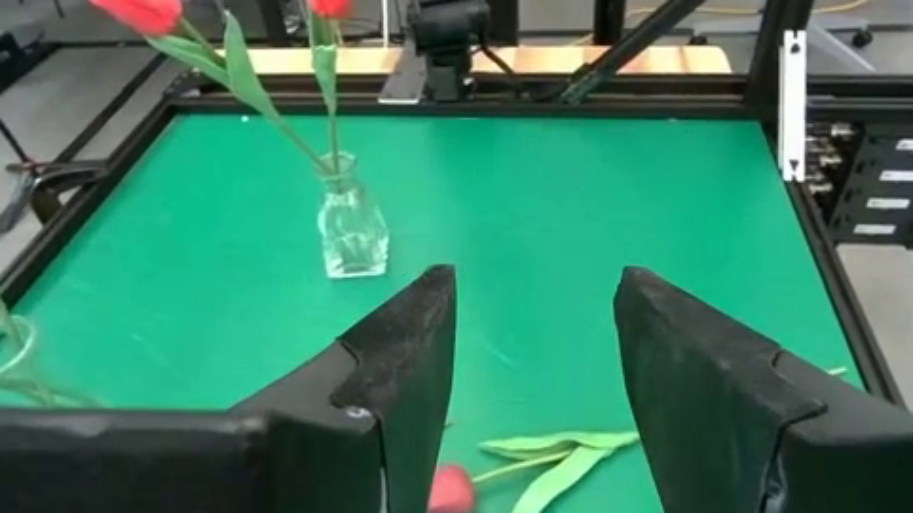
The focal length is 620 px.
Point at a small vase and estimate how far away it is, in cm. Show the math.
Position in the image: (352, 223)
Edges: (320, 218), (380, 211)
Apparent size = sqrt((380 - 320)^2 + (218 - 211)^2) = 60 px
Actual size ≈ 5.2 cm
Depth = focal length * actual size / apparent size = 620 * 5.2 / 60 = 53.7 cm
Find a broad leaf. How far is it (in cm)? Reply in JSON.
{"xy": [562, 475], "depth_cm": 39.7}
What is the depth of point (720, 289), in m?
0.518
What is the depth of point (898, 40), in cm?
230.4
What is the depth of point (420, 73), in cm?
79.2
